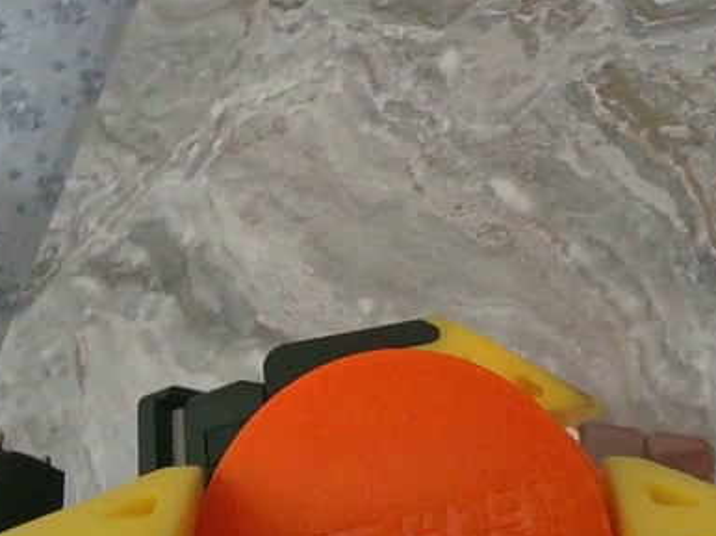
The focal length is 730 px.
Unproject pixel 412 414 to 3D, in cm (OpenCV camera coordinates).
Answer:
(0.7, 1.7, 8.6)

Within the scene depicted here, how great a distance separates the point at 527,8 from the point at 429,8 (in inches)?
2.97

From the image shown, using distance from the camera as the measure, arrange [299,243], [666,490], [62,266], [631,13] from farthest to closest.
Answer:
[62,266] → [299,243] → [631,13] → [666,490]

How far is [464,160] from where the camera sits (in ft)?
1.476

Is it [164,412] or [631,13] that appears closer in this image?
[164,412]

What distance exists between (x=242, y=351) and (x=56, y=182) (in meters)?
0.357

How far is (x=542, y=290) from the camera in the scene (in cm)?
40.0

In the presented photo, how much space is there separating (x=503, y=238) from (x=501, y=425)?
0.345 m

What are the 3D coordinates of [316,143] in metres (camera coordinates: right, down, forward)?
(-0.030, -0.090, 0.521)

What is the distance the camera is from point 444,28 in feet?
1.596

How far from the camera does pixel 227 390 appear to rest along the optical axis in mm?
163

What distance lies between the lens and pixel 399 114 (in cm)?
48.8

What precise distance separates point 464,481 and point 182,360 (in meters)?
0.471

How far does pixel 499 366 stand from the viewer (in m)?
0.151

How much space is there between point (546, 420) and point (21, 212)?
725 mm

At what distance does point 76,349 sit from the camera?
0.598 meters

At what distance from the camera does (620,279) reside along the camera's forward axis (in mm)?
378

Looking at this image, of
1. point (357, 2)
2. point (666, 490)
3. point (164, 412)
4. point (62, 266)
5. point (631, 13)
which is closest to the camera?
point (666, 490)

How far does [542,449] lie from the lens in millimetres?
83

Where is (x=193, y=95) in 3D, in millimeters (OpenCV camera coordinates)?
(-138, -146, 610)

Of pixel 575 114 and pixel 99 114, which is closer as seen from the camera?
pixel 575 114

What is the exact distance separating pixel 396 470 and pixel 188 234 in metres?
0.502

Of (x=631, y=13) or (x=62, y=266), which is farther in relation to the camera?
(x=62, y=266)
